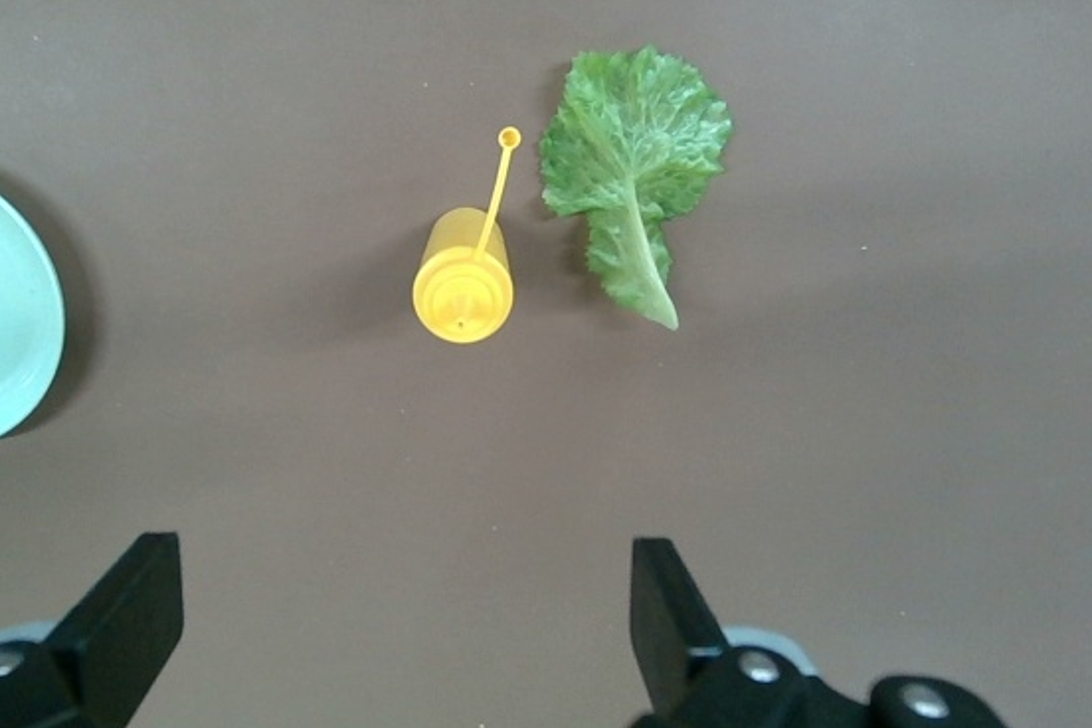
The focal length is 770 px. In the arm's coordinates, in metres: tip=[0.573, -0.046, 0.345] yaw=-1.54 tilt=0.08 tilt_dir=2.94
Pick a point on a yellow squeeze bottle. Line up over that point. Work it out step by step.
Yellow squeeze bottle: pixel (465, 277)
Where the gripper would land: (443, 325)
Error right in the picture ~ 0.010 m
Error up in the picture ~ 0.023 m
Picture right, in the arm's axes = (cos(yaw), sin(yaw)) = (cos(-1.54), sin(-1.54)) = (0.031, -1.000)
Picture up, in the arm's axes = (-sin(yaw), cos(yaw)) = (1.000, 0.031)
Move = error right * picture right + error up * picture up = 0.010 * (0.031, -1.000) + 0.023 * (1.000, 0.031) = (0.023, -0.009) m
Goal = tip + move = (0.573, -0.046) + (0.023, -0.009) = (0.596, -0.055) m
Distance to move = sqrt(0.023**2 + (-0.009)**2) = 0.025 m
Lined up already (within 0.02 m)? 0.025 >= 0.02, so no
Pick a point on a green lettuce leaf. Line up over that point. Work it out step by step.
Green lettuce leaf: pixel (637, 135)
Where the gripper would land: (443, 325)
Error right in the picture ~ 0.115 m
Error up in the picture ~ 0.085 m
Picture right, in the arm's axes = (cos(yaw), sin(yaw)) = (cos(-1.54), sin(-1.54)) = (0.031, -1.000)
Picture up, in the arm's axes = (-sin(yaw), cos(yaw)) = (1.000, 0.031)
Move = error right * picture right + error up * picture up = 0.115 * (0.031, -1.000) + 0.085 * (1.000, 0.031) = (0.089, -0.112) m
Goal = tip + move = (0.573, -0.046) + (0.089, -0.112) = (0.662, -0.158) m
Distance to move = sqrt(0.089**2 + (-0.112)**2) = 0.143 m
Lined up already (within 0.02 m)? 0.143 >= 0.02, so no
